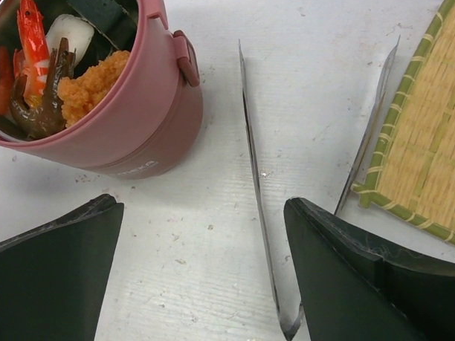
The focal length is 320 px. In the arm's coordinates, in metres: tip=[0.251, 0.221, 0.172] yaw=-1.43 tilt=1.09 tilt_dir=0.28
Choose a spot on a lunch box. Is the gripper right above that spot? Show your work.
Lunch box: pixel (130, 140)
Where the gripper would land: (249, 215)
Error right in the picture ≈ -0.068 m
Error up in the picture ≈ 0.048 m
Picture right, in the arm's axes = (cos(yaw), sin(yaw)) = (cos(-1.43), sin(-1.43)) = (0.140, -0.990)
Picture up, in the arm's axes = (-sin(yaw), cos(yaw)) = (0.990, 0.140)
Move = error right * picture right + error up * picture up = -0.068 * (0.140, -0.990) + 0.048 * (0.990, 0.140) = (0.038, 0.074) m
Goal = tip + move = (0.251, 0.221) + (0.038, 0.074) = (0.289, 0.295) m
Length of the move = sqrt(0.038^2 + 0.074^2) = 0.083 m
Lined up (within 0.02 m)? 0.083 >= 0.02, so no
